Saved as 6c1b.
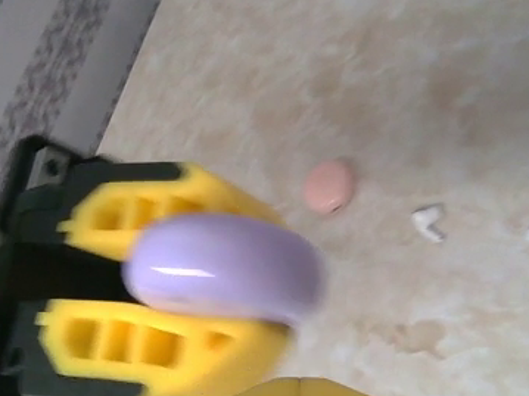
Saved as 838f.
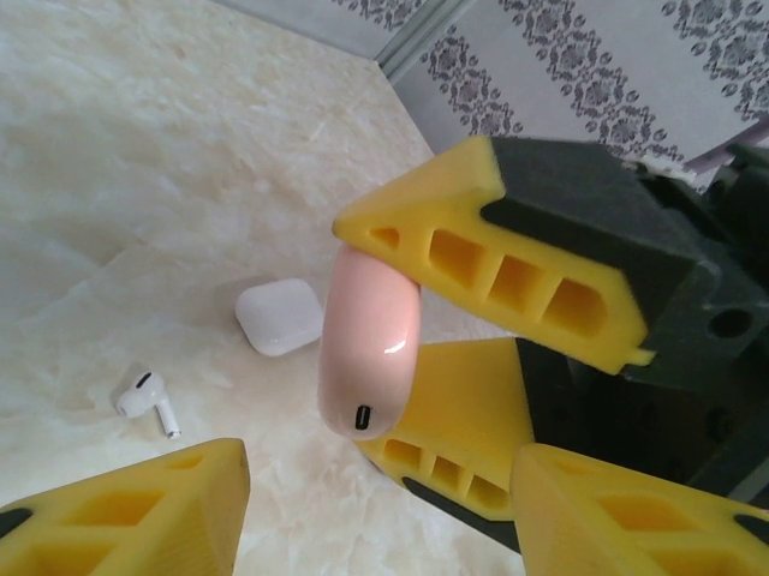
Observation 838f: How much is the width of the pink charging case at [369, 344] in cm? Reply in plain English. Measured across, the pink charging case at [369, 344] comes to 2.0 cm.
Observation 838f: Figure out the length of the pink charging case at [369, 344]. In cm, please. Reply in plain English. At its longest, the pink charging case at [369, 344] measures roughly 3.9 cm.
